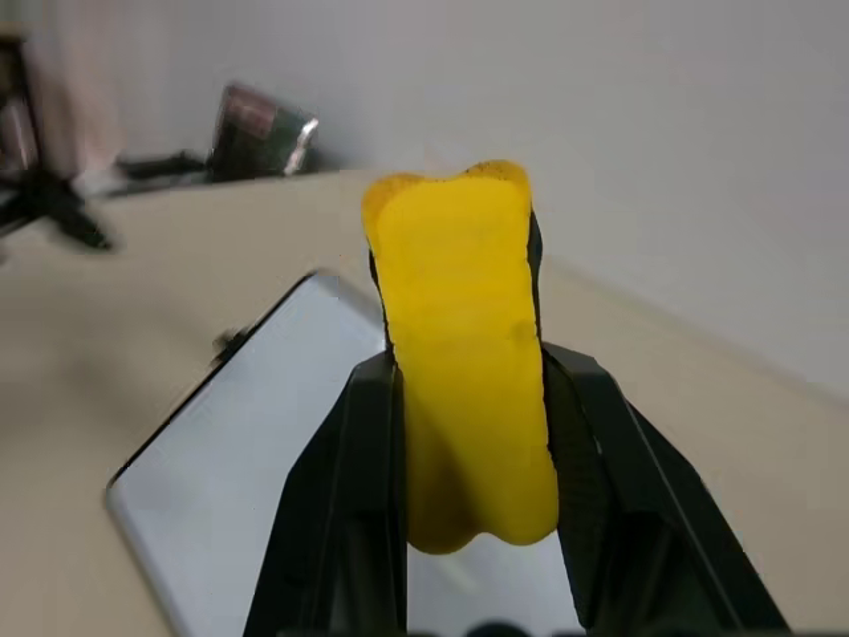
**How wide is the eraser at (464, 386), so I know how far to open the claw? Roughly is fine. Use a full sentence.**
The width of the eraser at (464, 386) is 2cm.

